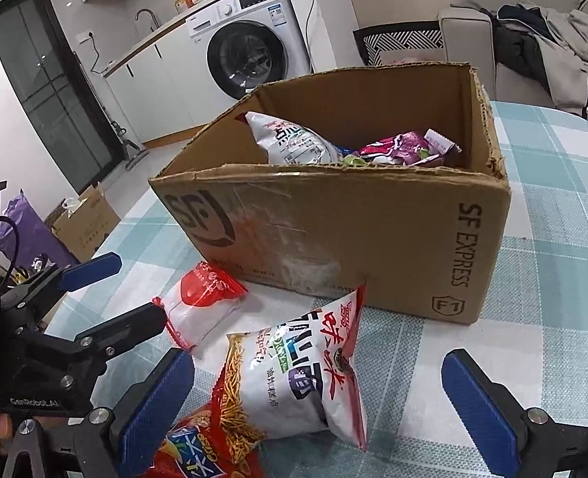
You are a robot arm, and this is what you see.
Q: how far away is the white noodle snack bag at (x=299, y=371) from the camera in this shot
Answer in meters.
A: 0.126 meters.
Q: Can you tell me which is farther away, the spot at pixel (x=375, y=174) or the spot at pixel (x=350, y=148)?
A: The spot at pixel (x=350, y=148).
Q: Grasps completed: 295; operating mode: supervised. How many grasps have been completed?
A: A total of 295 grasps have been completed.
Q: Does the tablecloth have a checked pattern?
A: Yes, the tablecloth has a checked pattern.
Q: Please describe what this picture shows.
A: The picture shows an open cardboard box holding packaged items on a checked tablecloth, with several colourful snack packets in front of it, black and blue gripper fingers at the edges, and a washing machine in the background.
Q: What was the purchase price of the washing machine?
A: The price of the washing machine cannot be determined from the photo.
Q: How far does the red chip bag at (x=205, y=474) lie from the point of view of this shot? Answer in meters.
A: 0.110 meters.
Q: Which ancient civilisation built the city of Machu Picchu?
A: Machu Picchu was built by the Inca civilisation.
